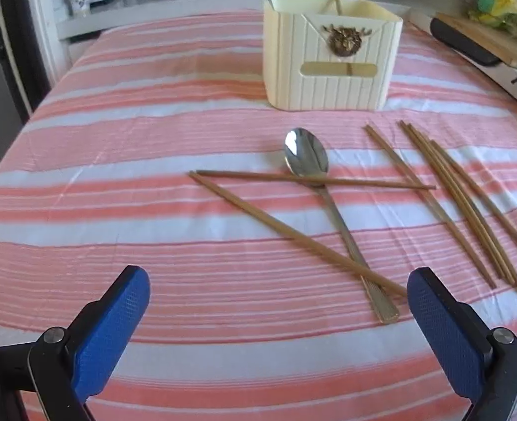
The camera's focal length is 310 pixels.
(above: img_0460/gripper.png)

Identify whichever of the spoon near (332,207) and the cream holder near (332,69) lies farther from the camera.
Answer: The cream holder.
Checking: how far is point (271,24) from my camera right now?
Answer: Roughly 0.300 meters.
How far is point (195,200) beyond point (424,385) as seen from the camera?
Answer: Roughly 0.112 meters.
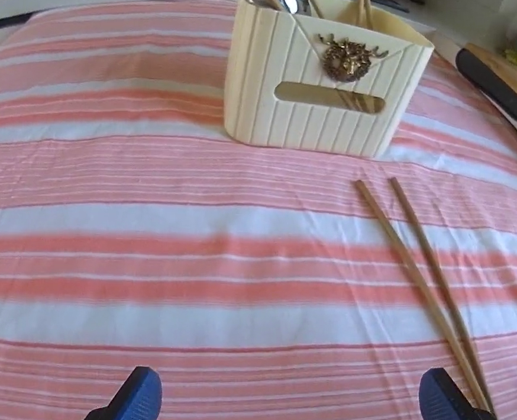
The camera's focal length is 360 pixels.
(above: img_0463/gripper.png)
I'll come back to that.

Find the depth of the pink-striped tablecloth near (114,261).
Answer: Roughly 0.215 meters.
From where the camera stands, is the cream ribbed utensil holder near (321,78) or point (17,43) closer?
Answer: The cream ribbed utensil holder near (321,78).
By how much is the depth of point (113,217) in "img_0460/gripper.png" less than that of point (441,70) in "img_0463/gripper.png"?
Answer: 0.384 meters.
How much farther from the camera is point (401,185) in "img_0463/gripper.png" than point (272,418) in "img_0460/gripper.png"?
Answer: 0.167 meters.
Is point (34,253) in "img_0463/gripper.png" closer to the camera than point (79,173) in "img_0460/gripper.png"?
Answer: Yes.
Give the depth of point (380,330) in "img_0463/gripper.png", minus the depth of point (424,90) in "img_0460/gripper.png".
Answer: -0.204 meters.
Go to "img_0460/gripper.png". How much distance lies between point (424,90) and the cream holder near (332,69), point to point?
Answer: Roughly 0.201 meters.
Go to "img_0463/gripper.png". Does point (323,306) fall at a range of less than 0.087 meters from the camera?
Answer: No.
